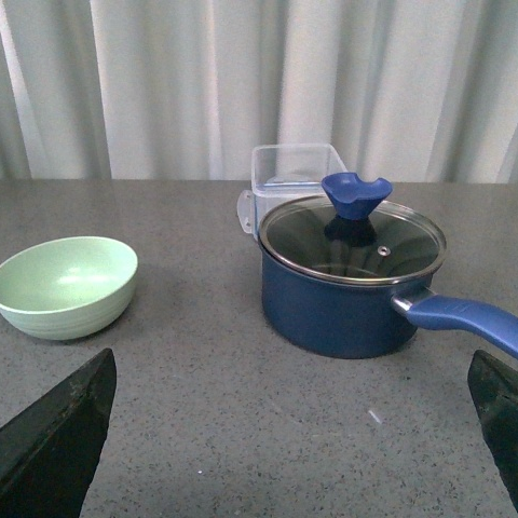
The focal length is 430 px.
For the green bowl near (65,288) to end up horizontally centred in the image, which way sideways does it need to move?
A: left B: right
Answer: B
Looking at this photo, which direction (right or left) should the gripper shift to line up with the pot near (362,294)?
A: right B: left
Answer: A
